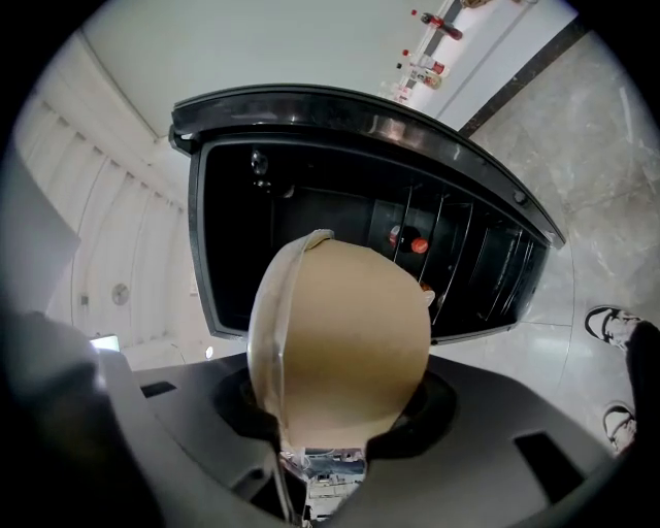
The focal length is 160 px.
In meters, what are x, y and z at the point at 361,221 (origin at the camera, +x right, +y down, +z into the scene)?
(0.102, -0.159, 0.540)

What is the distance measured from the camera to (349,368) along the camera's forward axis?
6.1 centimetres

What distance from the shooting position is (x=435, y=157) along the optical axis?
16.3cm

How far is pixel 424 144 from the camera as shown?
0.154 meters

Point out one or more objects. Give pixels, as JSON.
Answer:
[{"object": "container", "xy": [345, 330]}]

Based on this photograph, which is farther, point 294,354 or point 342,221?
point 342,221

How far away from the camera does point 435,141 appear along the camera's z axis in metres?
0.148

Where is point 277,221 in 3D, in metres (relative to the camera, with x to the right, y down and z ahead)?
(-0.192, -0.157, 0.521)

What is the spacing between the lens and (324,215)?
0.527m

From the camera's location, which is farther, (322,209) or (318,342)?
(322,209)

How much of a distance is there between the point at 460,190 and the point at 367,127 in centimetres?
20.4

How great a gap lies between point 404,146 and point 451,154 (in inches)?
2.79

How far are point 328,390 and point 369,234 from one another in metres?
0.525

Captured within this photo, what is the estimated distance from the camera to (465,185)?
0.206 meters

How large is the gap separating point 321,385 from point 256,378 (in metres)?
0.032

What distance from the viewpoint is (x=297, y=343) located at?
0.197 feet

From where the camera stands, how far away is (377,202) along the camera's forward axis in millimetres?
491
